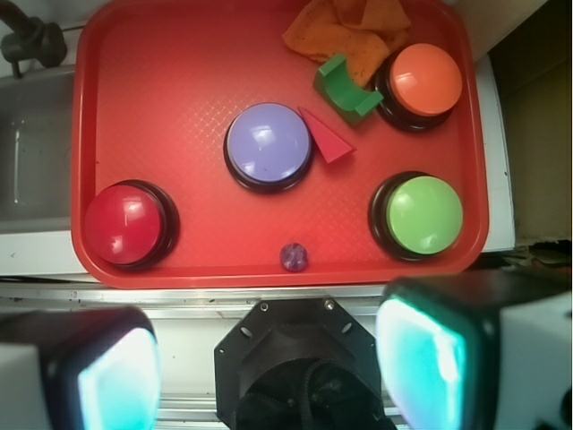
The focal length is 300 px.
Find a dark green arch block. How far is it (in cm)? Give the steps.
Position in the image: (345, 90)
Opposite edges: (322, 65), (370, 113)
Span in pixels = √((370 - 322)² + (113 - 65)²) = 68 px
Actual span ≈ 6.3 cm
Distance from the camera = focal length · actual span / span in pixels = 300 · 6.3 / 68 = 27.8 cm
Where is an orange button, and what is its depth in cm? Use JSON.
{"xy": [425, 79], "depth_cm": 26.5}
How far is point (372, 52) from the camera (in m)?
0.28
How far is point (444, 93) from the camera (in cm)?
26.6
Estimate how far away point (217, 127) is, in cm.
29.9
